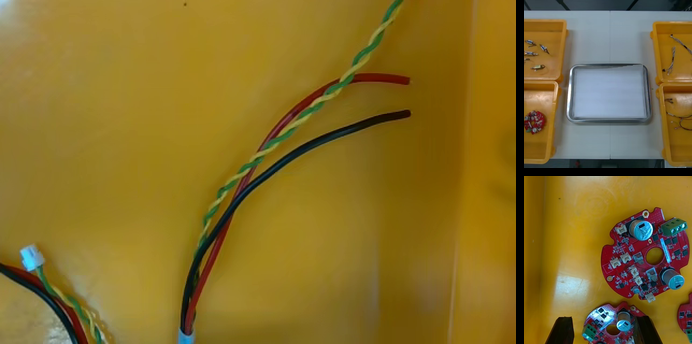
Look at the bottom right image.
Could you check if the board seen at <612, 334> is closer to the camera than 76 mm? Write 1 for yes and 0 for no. 0
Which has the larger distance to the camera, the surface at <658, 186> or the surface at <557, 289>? surface at <557, 289>
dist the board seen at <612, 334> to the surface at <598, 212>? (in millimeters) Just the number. 158
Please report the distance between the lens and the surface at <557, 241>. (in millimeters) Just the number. 139
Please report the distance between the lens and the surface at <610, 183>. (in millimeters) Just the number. 117
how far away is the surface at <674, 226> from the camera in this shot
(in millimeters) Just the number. 116
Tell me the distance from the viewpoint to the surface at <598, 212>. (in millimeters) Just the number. 128
